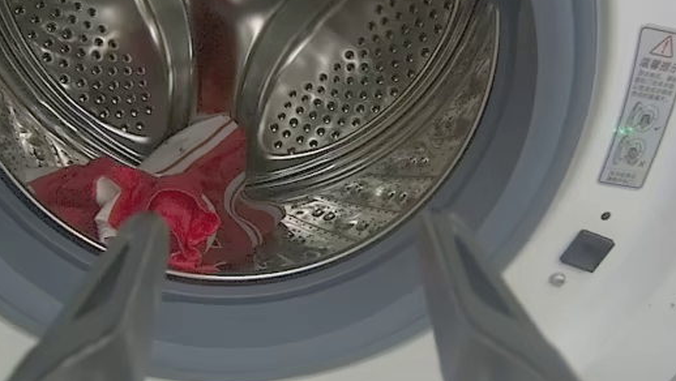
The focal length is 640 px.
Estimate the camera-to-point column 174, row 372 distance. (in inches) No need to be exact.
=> 15 in, roughly.
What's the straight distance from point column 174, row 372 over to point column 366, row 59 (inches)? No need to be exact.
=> The distance is about 17 in.
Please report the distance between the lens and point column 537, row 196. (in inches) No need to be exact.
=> Looks like 13 in.
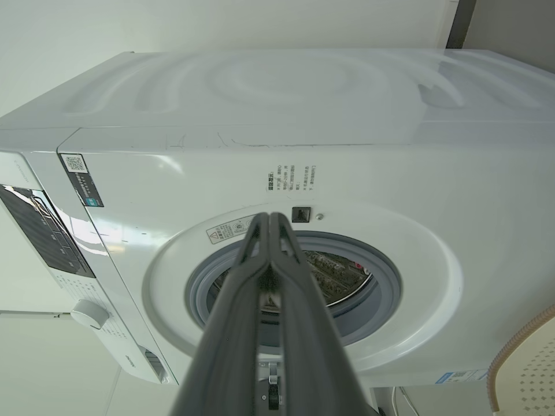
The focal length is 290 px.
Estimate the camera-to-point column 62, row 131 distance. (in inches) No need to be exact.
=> 11 in, roughly.
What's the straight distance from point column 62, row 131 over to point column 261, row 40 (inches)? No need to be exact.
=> The distance is about 24 in.
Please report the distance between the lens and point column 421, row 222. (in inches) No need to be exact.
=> Looks like 13 in.
